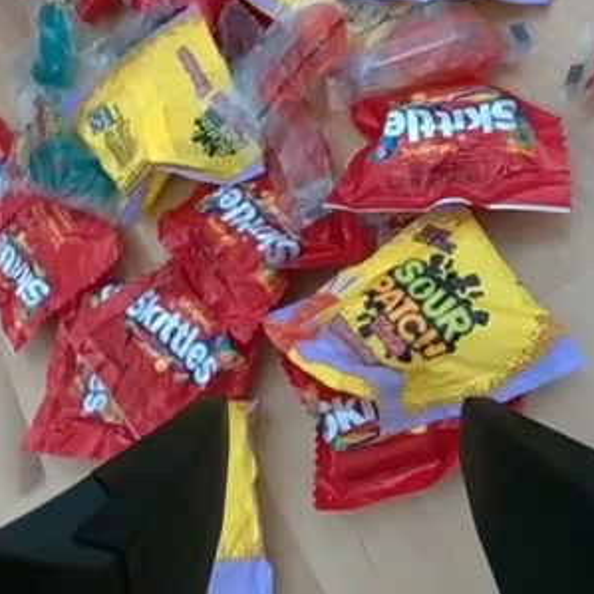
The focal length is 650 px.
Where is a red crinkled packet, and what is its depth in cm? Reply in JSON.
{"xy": [467, 148], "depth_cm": 22.2}
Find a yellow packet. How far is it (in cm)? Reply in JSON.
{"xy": [153, 124], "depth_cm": 27.2}
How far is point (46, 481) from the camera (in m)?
0.288
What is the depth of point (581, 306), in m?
0.214
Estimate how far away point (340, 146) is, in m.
0.251
